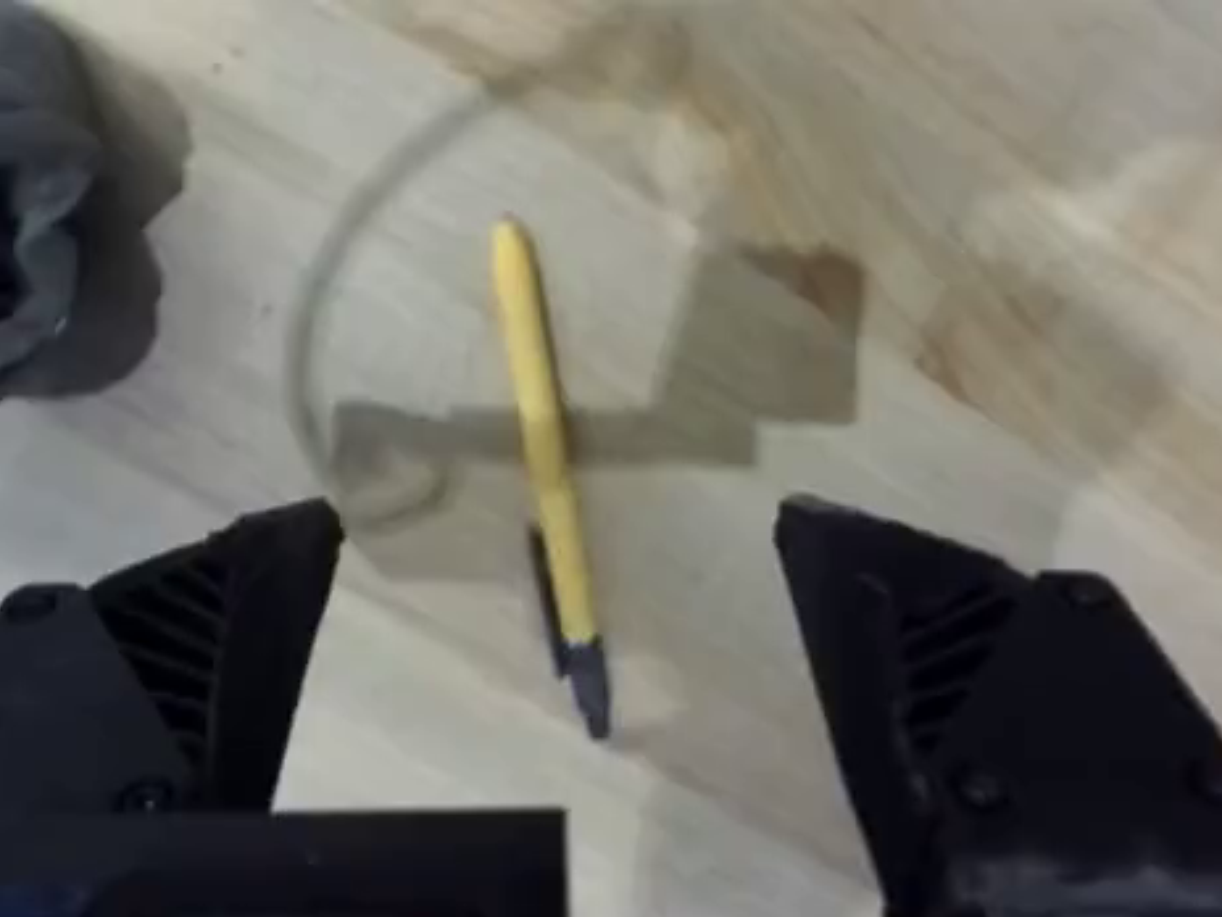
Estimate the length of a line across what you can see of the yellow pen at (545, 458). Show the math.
Actual span ≈ 14.6 cm
Endpoints: (506, 220), (592, 734)
Span in pixels = √((592 − 506)² + (734 − 220)²) = 521 px
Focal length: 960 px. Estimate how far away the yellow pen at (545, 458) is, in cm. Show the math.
Distance = focal length × actual span ÷ span in pixels = 960 × 14.6 ÷ 521 = 26.9 cm
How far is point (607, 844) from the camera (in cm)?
29.8
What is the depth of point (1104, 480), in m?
0.244
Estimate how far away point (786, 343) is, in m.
0.240
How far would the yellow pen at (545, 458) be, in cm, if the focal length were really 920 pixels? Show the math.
Distance = focal length × actual span ÷ span in pixels = 920 × 14.6 ÷ 521 = 25.8 cm
